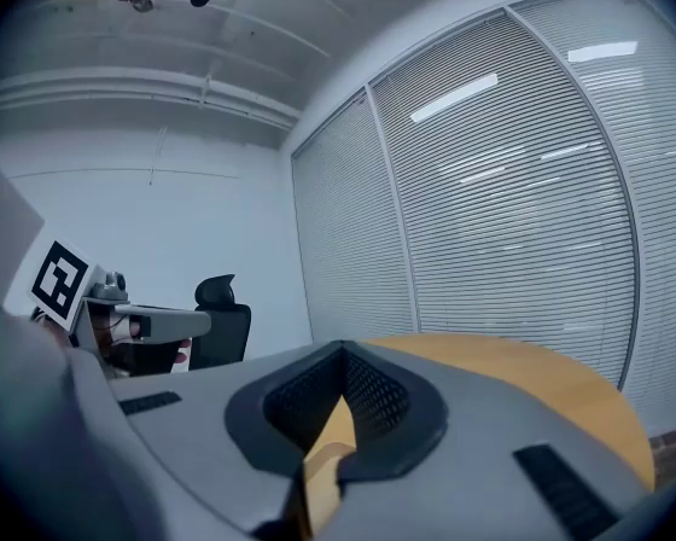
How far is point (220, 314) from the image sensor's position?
0.883 meters

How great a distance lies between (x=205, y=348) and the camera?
2.691 feet

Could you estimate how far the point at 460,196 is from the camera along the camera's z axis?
2.302ft

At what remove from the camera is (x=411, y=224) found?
91.5 centimetres

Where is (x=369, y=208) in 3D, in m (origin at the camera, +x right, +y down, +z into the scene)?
(0.204, -0.399, 1.113)

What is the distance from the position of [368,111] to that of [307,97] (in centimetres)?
107.0

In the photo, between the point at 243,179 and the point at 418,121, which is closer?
the point at 418,121

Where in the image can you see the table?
(529,366)

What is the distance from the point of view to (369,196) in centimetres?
110.1

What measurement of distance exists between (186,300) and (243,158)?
60.33 inches

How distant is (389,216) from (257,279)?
130.4 cm

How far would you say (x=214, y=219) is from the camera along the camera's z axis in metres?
1.485

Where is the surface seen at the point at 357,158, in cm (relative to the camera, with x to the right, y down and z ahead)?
(13.2, -77.7, 112.9)

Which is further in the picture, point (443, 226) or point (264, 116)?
point (264, 116)

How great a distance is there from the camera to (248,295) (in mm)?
1590

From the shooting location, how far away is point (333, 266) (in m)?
1.450

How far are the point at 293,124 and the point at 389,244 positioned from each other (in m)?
1.834

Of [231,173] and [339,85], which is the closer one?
[339,85]
